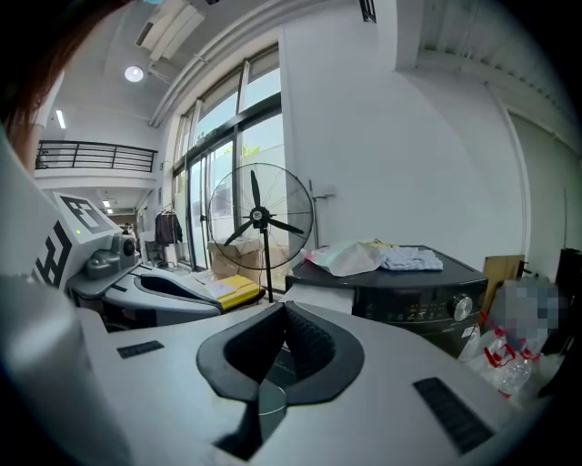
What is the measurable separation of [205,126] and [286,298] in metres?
3.40

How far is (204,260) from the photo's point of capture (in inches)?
93.54

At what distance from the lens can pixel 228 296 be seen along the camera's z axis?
78.4cm

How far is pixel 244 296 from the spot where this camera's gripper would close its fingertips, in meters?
0.83

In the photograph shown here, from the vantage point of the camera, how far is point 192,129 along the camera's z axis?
2.27 meters

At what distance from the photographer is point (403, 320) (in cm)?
23.4

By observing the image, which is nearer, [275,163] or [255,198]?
[255,198]

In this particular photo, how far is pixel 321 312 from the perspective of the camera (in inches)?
3.33

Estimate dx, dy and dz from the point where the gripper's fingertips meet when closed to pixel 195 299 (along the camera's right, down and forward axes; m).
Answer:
(-0.081, 0.008, 0.003)

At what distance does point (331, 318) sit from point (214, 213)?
7.815 feet

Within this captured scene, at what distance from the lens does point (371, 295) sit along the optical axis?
27.5 centimetres

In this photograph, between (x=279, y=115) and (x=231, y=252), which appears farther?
(x=279, y=115)

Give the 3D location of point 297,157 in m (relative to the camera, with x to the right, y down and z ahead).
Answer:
(0.075, -0.648, 1.062)

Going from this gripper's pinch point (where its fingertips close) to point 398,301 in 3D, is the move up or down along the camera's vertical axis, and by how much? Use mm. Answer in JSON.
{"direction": "down", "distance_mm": 97}

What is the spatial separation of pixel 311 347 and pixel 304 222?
91.0 centimetres

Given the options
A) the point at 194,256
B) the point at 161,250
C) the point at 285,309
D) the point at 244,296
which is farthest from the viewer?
the point at 161,250

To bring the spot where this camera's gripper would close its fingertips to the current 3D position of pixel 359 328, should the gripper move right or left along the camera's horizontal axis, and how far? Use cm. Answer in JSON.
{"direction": "right", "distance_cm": 4.6}

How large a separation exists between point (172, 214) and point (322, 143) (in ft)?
9.77

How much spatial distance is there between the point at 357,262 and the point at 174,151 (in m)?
4.55

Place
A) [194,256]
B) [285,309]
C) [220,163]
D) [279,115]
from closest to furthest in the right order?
[285,309] < [279,115] < [220,163] < [194,256]

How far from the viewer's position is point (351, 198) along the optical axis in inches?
36.45

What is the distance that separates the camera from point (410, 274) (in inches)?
11.43

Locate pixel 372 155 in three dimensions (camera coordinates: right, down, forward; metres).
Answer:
(0.596, -0.572, 0.813)

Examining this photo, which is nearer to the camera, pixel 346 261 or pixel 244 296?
pixel 346 261

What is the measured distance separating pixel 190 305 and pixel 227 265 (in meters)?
1.37

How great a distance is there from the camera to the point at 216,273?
54.71 inches

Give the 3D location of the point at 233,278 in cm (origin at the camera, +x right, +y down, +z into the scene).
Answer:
(-45.6, 35.1, 106.0)
